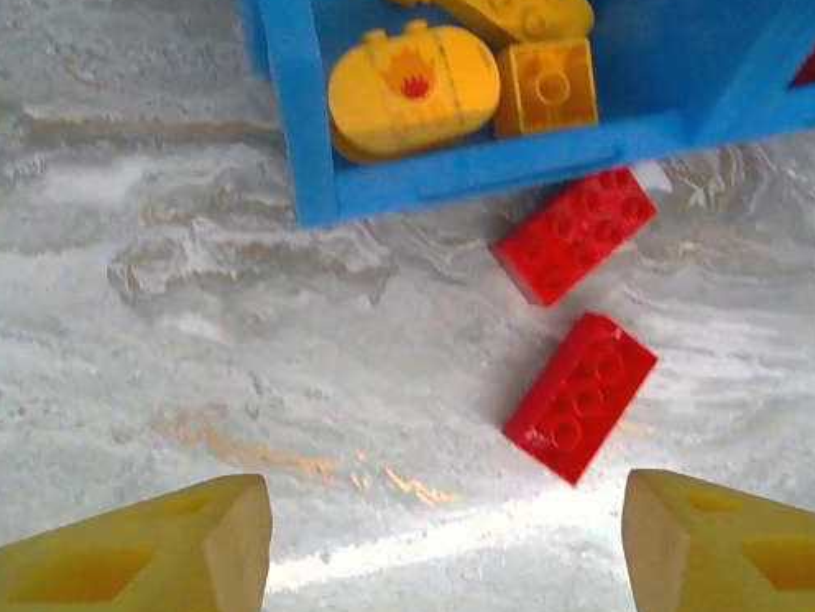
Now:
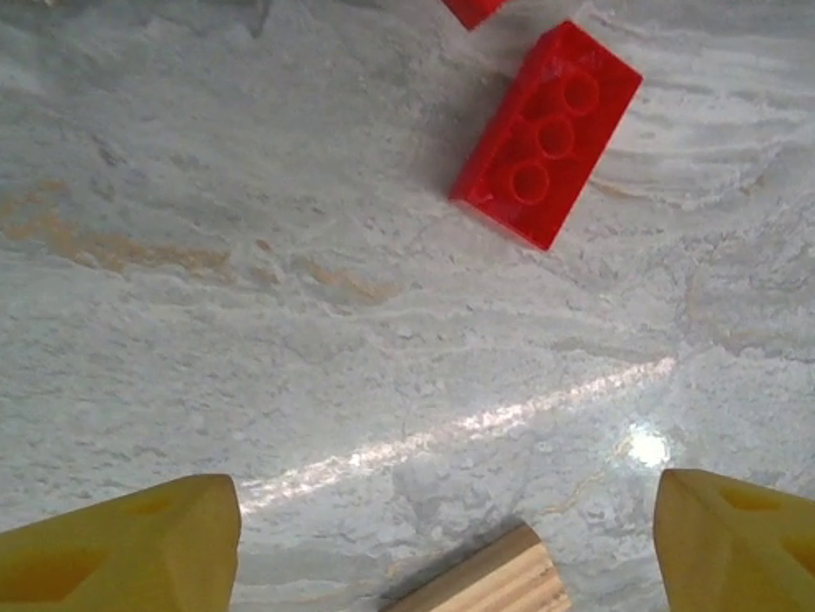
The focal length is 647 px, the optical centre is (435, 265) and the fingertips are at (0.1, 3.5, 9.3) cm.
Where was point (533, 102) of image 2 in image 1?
[574, 373]
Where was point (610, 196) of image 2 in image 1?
[627, 432]
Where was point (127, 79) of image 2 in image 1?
[279, 332]
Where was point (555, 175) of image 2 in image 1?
[586, 429]
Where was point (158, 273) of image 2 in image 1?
[281, 475]
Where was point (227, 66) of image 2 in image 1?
[351, 325]
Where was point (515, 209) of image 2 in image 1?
[553, 452]
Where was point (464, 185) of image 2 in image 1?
[516, 428]
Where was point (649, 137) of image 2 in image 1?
[662, 387]
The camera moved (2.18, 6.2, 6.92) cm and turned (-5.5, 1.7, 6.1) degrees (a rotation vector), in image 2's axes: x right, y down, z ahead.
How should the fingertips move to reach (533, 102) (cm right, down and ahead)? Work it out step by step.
Same point in image 1: (574, 373)
Lens distortion: small
Without the rotation = (574, 373) rotated by (5.5, -1.7, -6.1) degrees = (560, 296)
Disparity in y = 296 - 102 = 194 px
Pixels from centre = 296 - 265 = 31 px
Depth = (focal length * move down - pixels from centre * move ahead) / disparity = (647 * 6.2 - 31 * 6.92) / 194 = (4011.4 - 214.52) / 194 = 3796.88 / 194 = 19.6 cm
Right of the camera = (x - centre x) * depth / focal length = (533 - 435) * 19.6 / 647 = 3.0 cm
Down from the camera = (y - centre y) * depth / focal length = (102 - 265) * 19.6 / 647 = -4.9 cm
From the fingertips = (right, down, depth) - fingertips = (3.0, -4.9, 19.6) - (0.1, 3.5, 9.3) = (2.9, -8.4, 10.3) cm
Between the fingers? no
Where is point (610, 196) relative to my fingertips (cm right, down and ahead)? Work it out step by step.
Same point in image 1: (627, 432)
Lens distortion: small
Without the rotation = (627, 432) rotated by (5.5, -1.7, -6.1) degrees = (616, 347)
Disparity in y = 347 - 196 = 151 px
Pixels from centre = 347 - 265 = 82 px
Depth = (focal length * move down - pixels from centre * move ahead) / disparity = (647 * 6.2 - 82 * 6.92) / 151 = (4011.4 - 567.44) / 151 = 3443.96 / 151 = 22.8 cm
Right of the camera = (x - centre x) * depth / focal length = (610 - 435) * 22.8 / 647 = 6.2 cm
Down from the camera = (y - centre y) * depth / focal length = (196 - 265) * 22.8 / 647 = -2.4 cm
From the fingertips = (right, down, depth) - fingertips = (6.2, -2.4, 22.8) - (0.1, 3.5, 9.3) = (6.1, -5.9, 13.5) cm
Between the fingers? no
